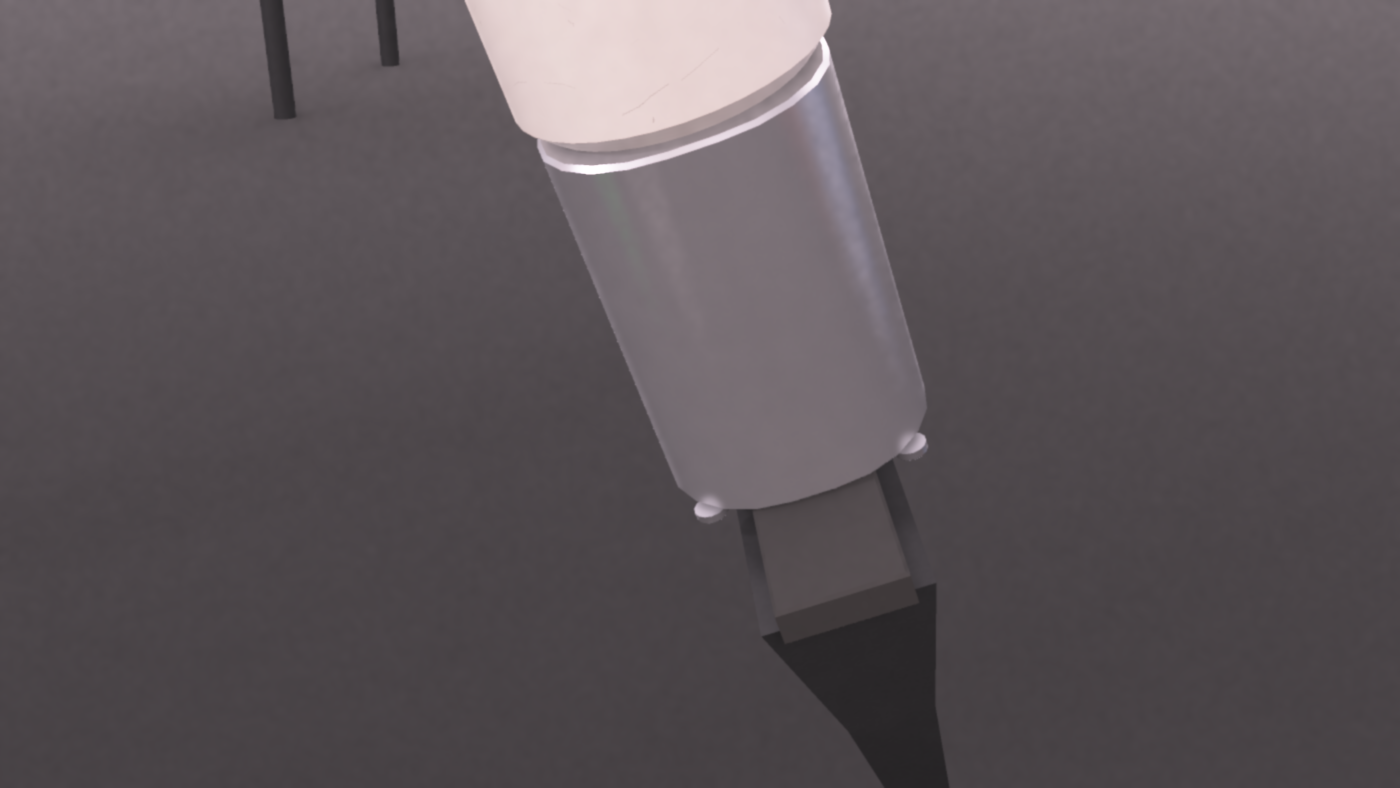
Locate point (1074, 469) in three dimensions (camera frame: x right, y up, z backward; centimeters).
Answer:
(22.8, -4.6, -91.5)

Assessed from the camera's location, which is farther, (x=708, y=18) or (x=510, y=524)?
(x=510, y=524)

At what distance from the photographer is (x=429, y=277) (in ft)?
4.242

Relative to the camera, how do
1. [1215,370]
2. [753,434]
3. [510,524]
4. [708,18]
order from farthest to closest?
[1215,370] → [510,524] → [753,434] → [708,18]

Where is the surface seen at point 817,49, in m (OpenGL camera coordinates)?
(0.015, 0.045, -0.196)

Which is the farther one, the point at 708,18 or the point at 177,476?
the point at 177,476

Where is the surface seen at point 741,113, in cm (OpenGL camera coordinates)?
(0.5, 3.5, -18.7)

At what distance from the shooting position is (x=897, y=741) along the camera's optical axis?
24.3cm

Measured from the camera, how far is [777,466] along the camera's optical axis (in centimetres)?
21.2

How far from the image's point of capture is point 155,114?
1.960 metres

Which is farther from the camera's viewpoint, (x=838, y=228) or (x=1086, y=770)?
(x=1086, y=770)

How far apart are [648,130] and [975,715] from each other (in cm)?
54.1

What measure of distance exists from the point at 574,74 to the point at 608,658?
0.571 meters

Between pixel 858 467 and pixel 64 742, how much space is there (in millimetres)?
569

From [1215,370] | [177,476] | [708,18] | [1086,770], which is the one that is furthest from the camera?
[1215,370]

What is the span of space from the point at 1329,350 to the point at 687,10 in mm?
1026

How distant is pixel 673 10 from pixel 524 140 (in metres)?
1.638

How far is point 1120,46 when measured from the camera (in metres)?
2.314

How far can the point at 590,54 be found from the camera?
7.04 inches

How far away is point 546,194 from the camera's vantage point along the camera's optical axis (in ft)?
5.072

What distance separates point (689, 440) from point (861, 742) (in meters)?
0.063

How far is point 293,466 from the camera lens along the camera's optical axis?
0.939 metres

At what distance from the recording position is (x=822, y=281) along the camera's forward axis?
19.8cm
